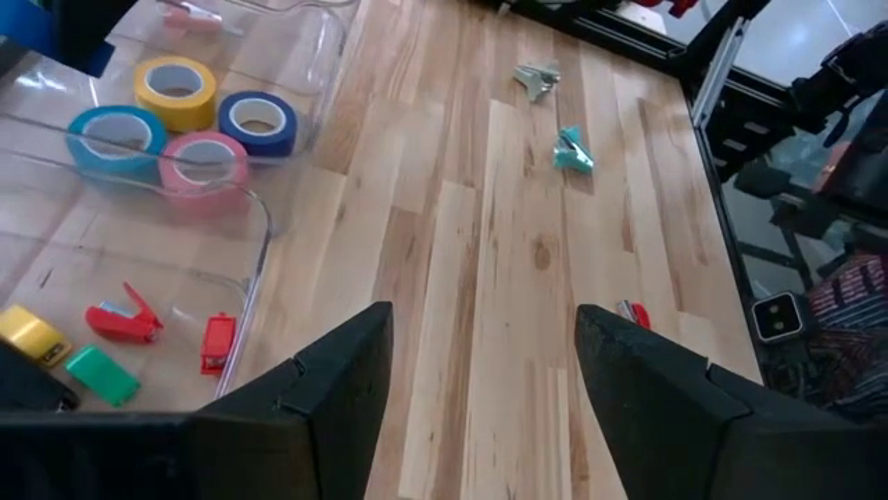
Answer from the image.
(1) Would the tape have to move leftward in the picture to reach its centre?
Solution: No.
(2) If y counts upward from the bottom of the image, does max(y of the yellow roll at x=174, y=84, y of the pink roll at x=201, y=179) equal the y of the yellow roll at x=174, y=84?
Solution: Yes.
(3) Poking the tape so it moves toward the image's vertical centre line: left or right side?
Solution: Left.
